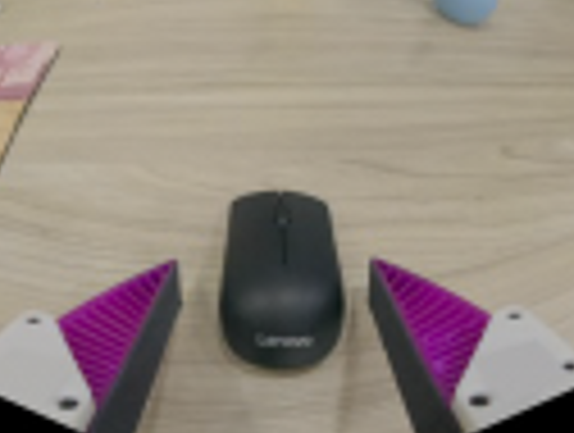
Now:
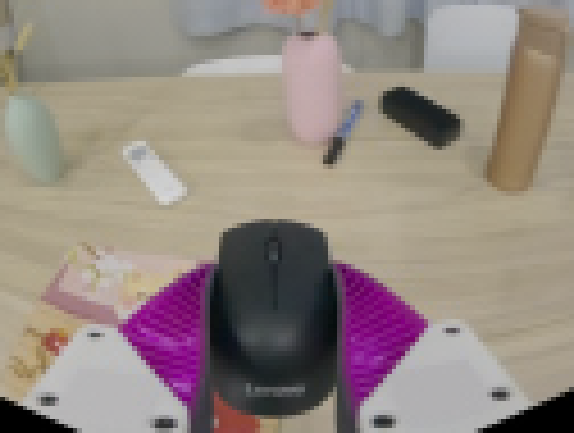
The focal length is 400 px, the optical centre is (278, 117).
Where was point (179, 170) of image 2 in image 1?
out of view
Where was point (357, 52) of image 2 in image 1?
out of view
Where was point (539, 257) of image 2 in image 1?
[304, 34]
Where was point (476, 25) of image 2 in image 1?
out of view
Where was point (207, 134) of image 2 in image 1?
out of view
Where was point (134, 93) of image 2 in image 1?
out of view
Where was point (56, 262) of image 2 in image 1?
out of view
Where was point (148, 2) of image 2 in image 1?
out of view
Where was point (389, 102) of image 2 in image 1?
out of view
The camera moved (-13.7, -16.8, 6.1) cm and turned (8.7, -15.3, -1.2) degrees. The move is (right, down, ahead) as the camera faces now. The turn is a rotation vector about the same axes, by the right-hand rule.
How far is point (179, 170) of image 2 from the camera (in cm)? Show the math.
Same point in image 1: out of view, so can't triangulate
Depth ~ 50.5 cm
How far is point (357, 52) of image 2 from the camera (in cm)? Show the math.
Same point in image 1: out of view, so can't triangulate
Depth ~ 113.9 cm
